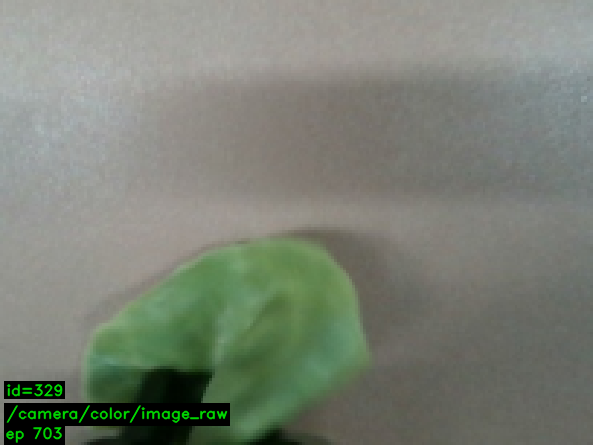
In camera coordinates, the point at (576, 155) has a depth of 14.4 centimeters.
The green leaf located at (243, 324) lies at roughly 12.7 centimeters from the camera.
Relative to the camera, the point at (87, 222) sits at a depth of 14.2 centimeters.
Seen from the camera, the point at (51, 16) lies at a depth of 13.3 centimeters.
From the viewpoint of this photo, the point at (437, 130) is 14.2 centimeters away.
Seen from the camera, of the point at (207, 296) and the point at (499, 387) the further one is the point at (499, 387).
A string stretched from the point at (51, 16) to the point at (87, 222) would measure 4.9 centimeters.
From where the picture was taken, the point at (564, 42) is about 14.0 centimeters away.
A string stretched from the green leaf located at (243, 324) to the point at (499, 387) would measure 6.9 centimeters.
